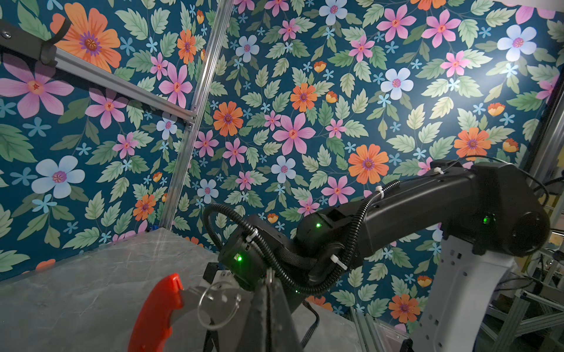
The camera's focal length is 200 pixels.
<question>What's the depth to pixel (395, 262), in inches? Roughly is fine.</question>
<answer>24 in.</answer>
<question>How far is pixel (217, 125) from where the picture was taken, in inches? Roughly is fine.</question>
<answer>29 in.</answer>
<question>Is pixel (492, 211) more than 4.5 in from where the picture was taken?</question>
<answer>Yes.</answer>
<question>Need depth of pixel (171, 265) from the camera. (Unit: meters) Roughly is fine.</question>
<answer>0.55 m.</answer>
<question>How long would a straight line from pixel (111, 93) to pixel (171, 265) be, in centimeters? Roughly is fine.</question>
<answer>43 cm.</answer>
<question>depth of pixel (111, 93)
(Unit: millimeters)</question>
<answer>458 mm.</answer>
